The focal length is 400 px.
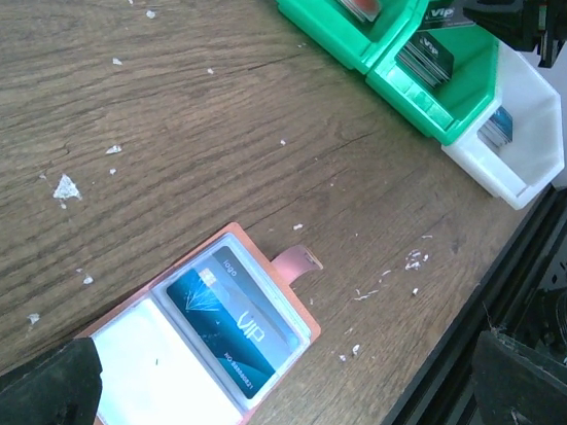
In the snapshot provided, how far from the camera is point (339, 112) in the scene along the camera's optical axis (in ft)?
1.334

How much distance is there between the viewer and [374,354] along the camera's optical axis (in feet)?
1.044

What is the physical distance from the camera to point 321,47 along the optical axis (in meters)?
0.433

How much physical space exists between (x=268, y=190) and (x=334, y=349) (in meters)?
0.132

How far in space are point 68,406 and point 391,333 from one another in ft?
0.962

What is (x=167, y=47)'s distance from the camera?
32.8 cm

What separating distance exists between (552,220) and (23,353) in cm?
62.1

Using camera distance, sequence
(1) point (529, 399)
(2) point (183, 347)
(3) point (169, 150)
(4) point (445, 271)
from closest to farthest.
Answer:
(1) point (529, 399)
(2) point (183, 347)
(3) point (169, 150)
(4) point (445, 271)

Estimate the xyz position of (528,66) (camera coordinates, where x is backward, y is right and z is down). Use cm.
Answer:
(-50.6, 31.1, -18.5)

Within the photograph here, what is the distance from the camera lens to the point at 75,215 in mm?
244

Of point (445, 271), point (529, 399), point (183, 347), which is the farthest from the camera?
point (445, 271)

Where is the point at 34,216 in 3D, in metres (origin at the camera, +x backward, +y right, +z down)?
(-0.232, -0.144, 0.002)

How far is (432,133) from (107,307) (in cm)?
36.2

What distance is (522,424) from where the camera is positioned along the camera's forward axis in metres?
0.079

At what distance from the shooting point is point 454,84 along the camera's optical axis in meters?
0.489

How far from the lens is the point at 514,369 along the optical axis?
78 mm

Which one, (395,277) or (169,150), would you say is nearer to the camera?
(169,150)

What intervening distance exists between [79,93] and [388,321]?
294 millimetres

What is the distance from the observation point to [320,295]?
0.313 m

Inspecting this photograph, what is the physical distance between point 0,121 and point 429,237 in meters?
0.368

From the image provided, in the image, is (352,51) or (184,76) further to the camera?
(352,51)

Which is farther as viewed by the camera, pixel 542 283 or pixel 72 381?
pixel 542 283

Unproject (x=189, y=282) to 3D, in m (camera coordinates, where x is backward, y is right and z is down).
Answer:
(-0.253, -0.059, 0.044)
